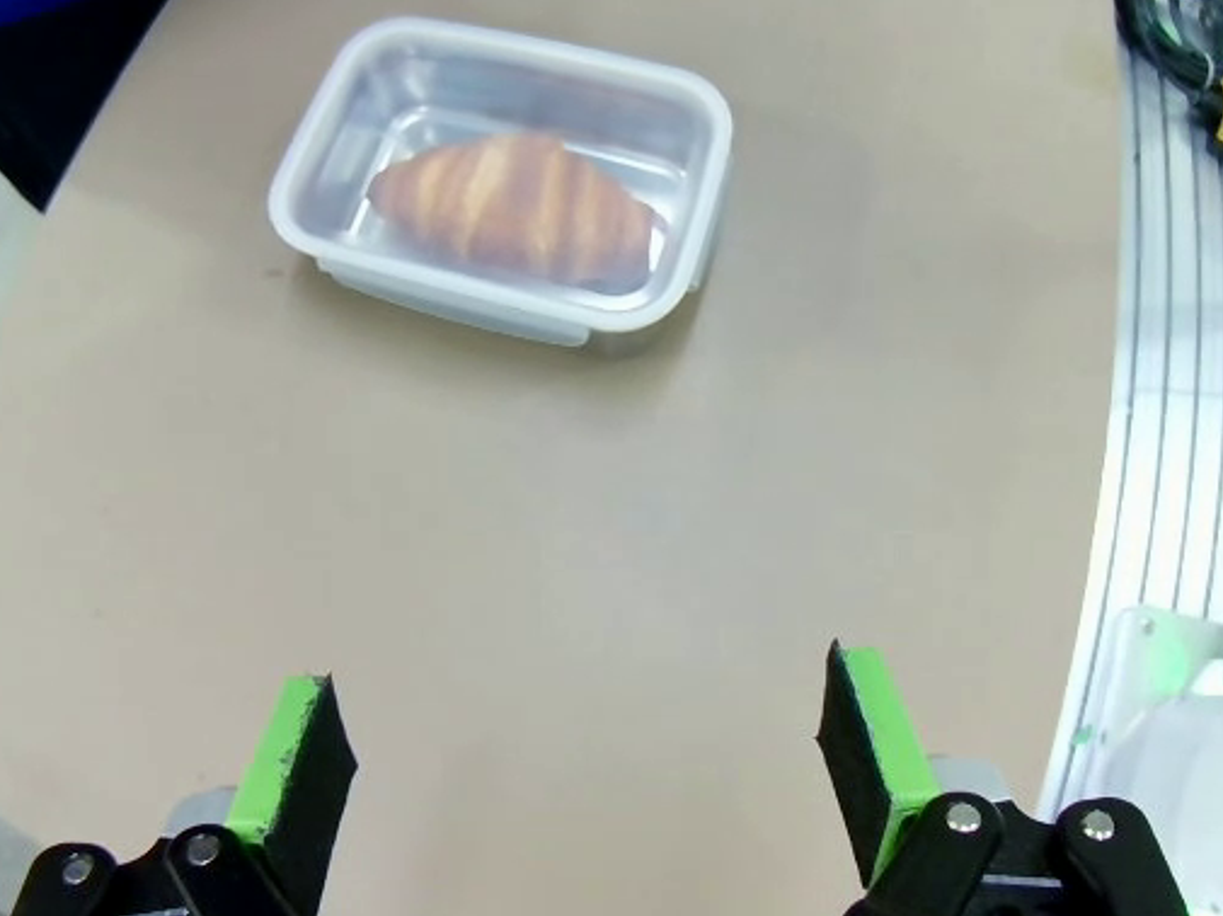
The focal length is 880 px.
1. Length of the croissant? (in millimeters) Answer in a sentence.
Judging from the image, the croissant is about 135 millimeters long.
